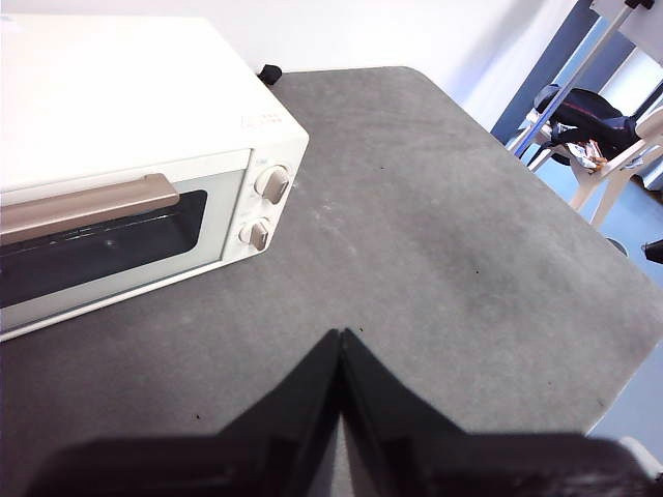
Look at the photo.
which of point <207, 24> and the oven at <125, 155> does the camera see from farther away
The farther one is point <207, 24>.
Please report the distance between the lens and point <263, 214>. I need it in centimeters.
Roughly 49.5 cm from the viewpoint.
I want to know how far point <382, 21> is from the camera. I need it in centimeters.
Around 97.6 cm.
What's the straight distance from the oven at <125, 155> over to point <382, 21> in centimeters?
It comes to 79.4 cm.
Find the distance between point <263, 214> and point <585, 281>. I need it in centimeters.
About 58.3 cm apart.
Give me the depth of point <413, 171>. I need it in centimeters.
Close to 83.4 cm.
Which of the two, point <341, 85> or point <585, 281>, is further from the camera?
My answer is point <341, 85>.
Work out how far point <207, 24> is from point <413, 171>. I need it in centimeters.
About 44.1 cm.
